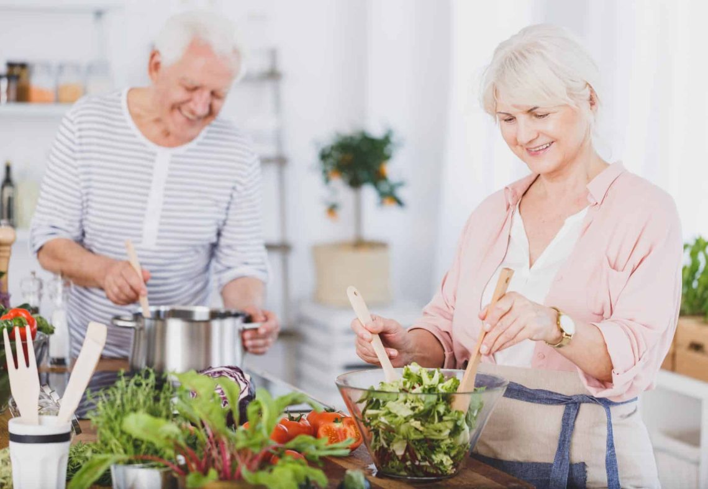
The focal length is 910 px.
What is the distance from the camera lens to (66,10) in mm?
4191

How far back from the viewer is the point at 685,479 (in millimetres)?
2793

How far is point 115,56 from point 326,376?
180 cm

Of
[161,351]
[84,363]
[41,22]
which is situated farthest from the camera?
[41,22]

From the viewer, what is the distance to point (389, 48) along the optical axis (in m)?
4.69

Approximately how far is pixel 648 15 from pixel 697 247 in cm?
82

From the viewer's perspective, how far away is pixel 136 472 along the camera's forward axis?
1.22 m

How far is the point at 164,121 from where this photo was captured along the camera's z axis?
104 inches

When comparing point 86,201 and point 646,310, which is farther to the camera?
point 86,201

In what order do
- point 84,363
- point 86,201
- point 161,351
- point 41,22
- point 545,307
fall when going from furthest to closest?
point 41,22, point 86,201, point 161,351, point 545,307, point 84,363

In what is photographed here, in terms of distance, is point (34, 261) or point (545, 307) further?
point (34, 261)

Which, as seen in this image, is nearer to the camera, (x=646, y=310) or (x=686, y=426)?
(x=646, y=310)

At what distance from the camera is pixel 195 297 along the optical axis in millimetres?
2811

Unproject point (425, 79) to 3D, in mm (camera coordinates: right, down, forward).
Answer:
(376, -863, 4789)

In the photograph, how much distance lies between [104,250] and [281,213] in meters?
2.04

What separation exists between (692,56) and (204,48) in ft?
5.23

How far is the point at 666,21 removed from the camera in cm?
303

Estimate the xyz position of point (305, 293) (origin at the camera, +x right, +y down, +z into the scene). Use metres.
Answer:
(-0.26, 0.26, 4.88)

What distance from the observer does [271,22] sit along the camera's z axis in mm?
4652

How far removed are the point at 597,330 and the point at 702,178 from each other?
1.61 m

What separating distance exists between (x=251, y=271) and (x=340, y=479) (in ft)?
4.37

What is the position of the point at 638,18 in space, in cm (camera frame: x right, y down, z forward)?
(97, -77, 312)

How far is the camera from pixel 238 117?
4605 millimetres
